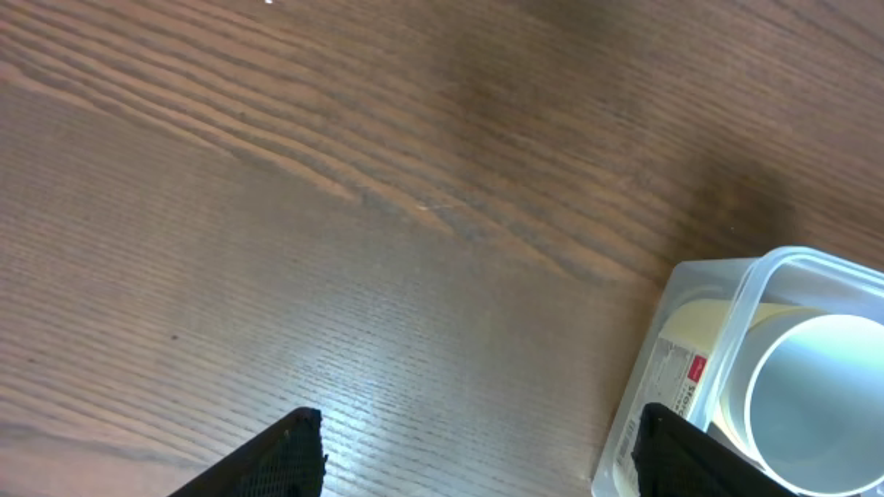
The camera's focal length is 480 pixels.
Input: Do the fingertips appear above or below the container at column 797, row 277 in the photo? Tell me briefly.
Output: The fingertips appear below the container at column 797, row 277 in the photo.
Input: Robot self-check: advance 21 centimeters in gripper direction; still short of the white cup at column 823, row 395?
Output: No
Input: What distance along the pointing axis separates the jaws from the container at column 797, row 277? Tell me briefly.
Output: 12.0 centimeters forward.
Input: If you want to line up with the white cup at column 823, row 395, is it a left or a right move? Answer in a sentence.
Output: I'd say right.
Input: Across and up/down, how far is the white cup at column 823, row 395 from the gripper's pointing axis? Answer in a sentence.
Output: Go 17.5 centimeters right and 8.7 centimeters down.
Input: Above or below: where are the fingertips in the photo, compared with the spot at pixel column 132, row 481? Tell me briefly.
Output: In the photo, the fingertips are above the spot at pixel column 132, row 481.
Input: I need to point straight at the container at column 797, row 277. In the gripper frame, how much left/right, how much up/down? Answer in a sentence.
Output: Move the gripper 15.1 centimeters right and 2.8 centimeters down.
